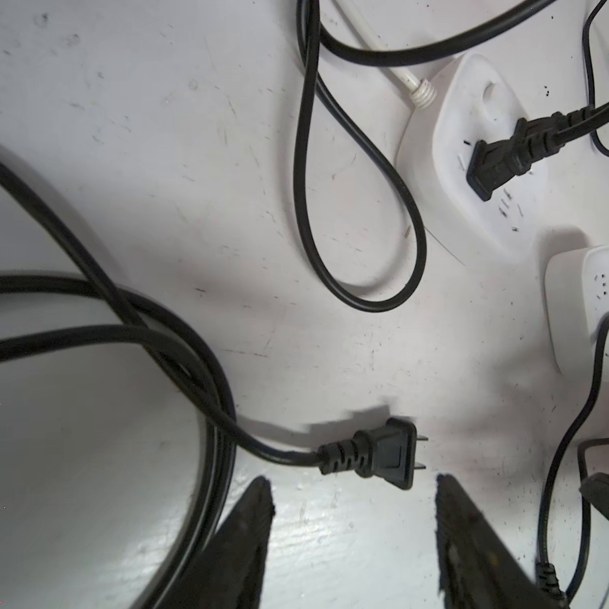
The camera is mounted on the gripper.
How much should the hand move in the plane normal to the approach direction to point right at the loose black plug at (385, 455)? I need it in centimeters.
1.5 to the right; 4.0 down

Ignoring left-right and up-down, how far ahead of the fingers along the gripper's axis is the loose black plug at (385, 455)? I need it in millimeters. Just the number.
44

